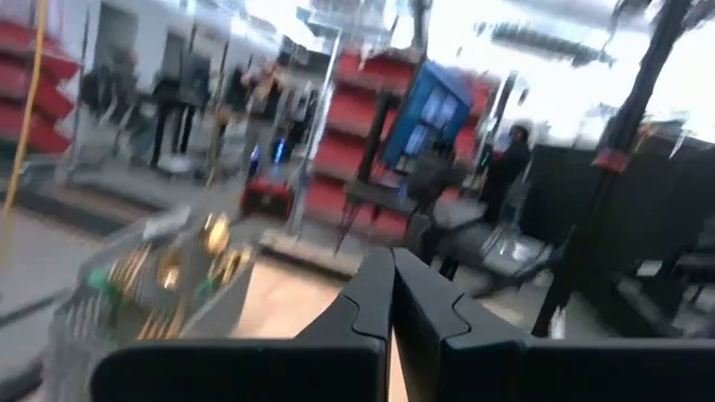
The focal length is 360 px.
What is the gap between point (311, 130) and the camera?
3.917 meters

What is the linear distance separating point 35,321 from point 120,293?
1815 millimetres

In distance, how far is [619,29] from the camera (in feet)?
10.618

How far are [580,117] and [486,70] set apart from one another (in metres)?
1.013

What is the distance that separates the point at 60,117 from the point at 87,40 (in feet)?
2.536

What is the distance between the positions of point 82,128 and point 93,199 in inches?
34.60

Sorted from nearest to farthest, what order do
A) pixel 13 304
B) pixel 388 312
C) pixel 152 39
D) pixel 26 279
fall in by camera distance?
pixel 388 312 < pixel 13 304 < pixel 26 279 < pixel 152 39

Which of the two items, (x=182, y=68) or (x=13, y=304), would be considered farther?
(x=182, y=68)

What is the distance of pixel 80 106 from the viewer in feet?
11.098

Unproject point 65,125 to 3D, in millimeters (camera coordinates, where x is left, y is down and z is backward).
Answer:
(2708, -725, -3279)

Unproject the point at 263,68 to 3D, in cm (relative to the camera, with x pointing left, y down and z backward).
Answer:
(107.3, -149.7, -396.7)

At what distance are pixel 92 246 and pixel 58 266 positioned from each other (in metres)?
0.306

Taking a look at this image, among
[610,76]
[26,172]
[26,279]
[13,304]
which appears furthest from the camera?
[610,76]

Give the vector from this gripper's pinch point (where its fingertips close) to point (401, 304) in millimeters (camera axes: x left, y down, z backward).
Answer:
(0, 6, 20)

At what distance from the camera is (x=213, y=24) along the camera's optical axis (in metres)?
3.812

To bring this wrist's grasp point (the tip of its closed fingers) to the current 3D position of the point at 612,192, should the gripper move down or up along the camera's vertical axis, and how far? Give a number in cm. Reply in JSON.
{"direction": "up", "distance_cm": 4.3}

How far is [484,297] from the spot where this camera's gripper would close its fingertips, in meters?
0.970

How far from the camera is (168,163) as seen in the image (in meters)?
3.965

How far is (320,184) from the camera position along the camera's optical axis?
7.505 ft

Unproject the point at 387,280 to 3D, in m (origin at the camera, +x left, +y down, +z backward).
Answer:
(-0.006, 0.017, -0.082)

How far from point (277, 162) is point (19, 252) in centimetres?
228.6

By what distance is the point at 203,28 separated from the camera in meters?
3.795

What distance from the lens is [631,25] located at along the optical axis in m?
3.201

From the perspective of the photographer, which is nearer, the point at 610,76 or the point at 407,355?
the point at 407,355

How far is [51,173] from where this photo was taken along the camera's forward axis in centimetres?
325.2

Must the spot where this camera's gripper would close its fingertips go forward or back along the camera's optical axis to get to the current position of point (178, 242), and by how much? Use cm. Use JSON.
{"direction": "forward", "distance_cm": 36.2}

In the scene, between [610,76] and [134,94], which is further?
[134,94]
